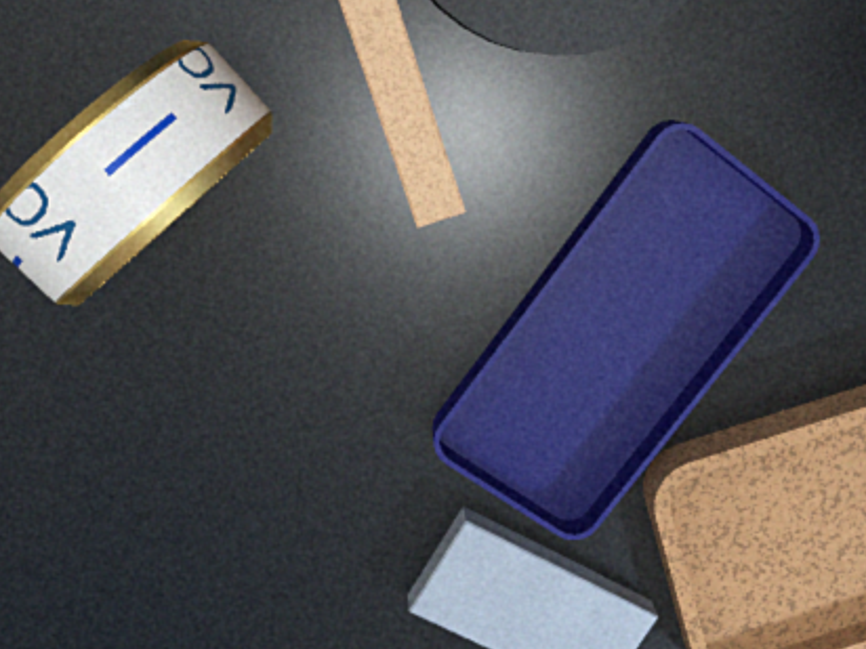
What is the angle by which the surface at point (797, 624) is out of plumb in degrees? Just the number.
90
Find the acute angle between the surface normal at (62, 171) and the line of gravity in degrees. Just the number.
4
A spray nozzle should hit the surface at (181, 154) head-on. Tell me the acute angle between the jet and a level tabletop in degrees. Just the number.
58
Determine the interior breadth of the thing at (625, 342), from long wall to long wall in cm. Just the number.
6.9
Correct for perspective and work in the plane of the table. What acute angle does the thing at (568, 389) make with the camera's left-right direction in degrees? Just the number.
54
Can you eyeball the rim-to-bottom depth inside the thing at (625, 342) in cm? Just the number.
1.3
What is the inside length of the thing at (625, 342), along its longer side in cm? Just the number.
14.4
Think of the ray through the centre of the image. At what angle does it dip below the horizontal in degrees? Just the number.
75
